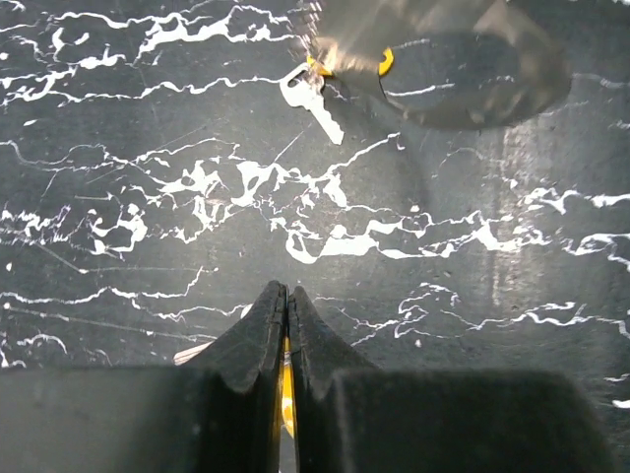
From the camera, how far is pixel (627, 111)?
22.1 centimetres

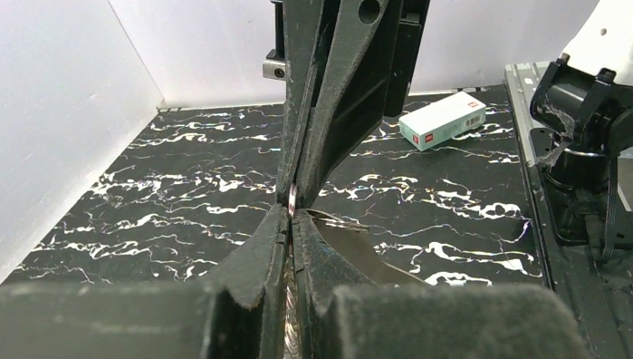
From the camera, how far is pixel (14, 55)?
58.2 centimetres

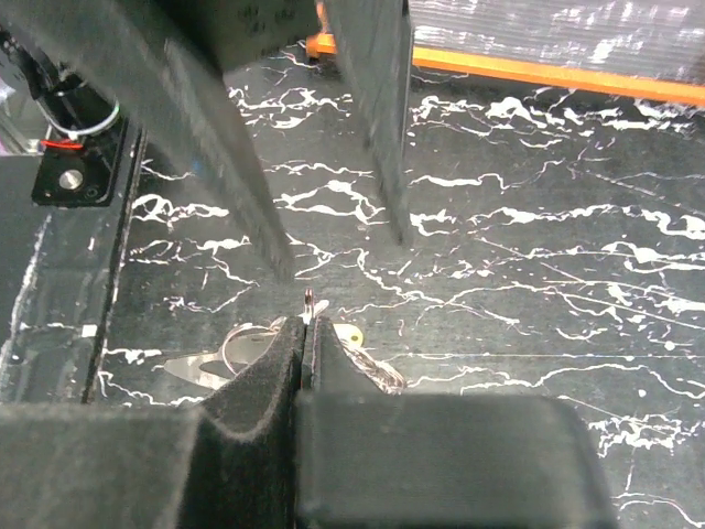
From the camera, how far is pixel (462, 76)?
50.1 centimetres

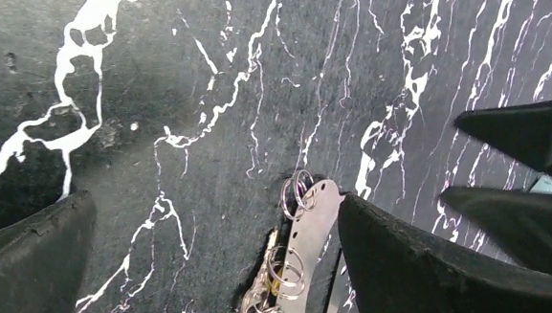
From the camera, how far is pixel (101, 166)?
15.0 centimetres

